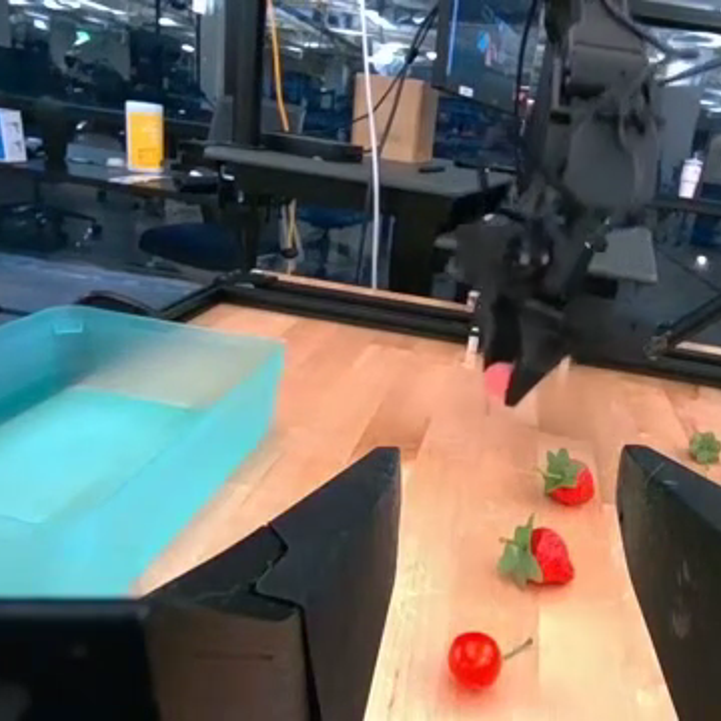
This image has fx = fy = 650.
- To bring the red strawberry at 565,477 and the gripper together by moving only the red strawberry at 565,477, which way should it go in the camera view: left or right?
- left
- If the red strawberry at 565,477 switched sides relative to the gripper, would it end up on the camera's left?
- yes
